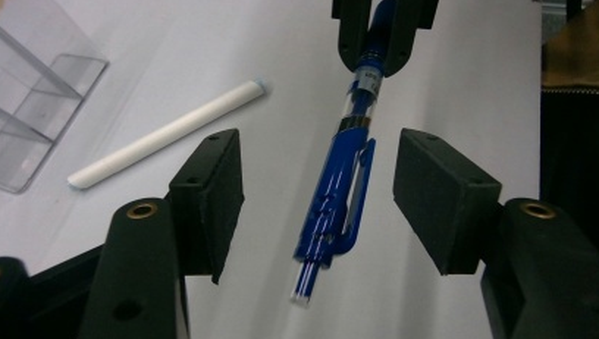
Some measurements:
Which is farther out, the white stick seen at (168,131) or the blue pen seen at (345,190)? the white stick
What's the z-distance of the spot at (432,11) from the camera? ~115 millimeters
distance camera the spot at (320,225) ~91 millimeters
What's the distance from my viewpoint to the spot at (351,135)? ~105 millimeters
